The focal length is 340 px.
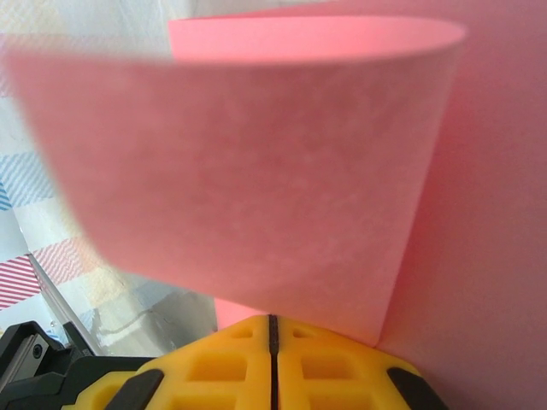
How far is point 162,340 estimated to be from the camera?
7.11 inches

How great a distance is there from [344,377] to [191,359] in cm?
3.1

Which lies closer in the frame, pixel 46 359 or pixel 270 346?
pixel 270 346

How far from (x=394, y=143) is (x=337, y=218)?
1.8cm

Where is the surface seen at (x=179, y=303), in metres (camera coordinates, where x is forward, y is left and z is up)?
(0.144, 0.039, -0.042)

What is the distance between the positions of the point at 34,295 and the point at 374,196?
0.74m

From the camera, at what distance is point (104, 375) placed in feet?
0.41

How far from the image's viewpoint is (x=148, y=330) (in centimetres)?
19.5

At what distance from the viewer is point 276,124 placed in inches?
2.33

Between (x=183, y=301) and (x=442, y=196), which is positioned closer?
(x=442, y=196)

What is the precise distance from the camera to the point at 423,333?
6.2cm

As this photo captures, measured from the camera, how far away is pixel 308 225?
0.07 meters

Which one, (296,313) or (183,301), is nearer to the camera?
(296,313)

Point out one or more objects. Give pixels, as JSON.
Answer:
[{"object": "sheet", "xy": [256, 171]}]

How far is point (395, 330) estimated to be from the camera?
0.07 m

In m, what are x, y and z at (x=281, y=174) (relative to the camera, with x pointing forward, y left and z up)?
(0.064, -0.002, 0.006)

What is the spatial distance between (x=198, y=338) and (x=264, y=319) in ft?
0.23

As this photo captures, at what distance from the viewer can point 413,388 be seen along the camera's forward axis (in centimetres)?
5.6
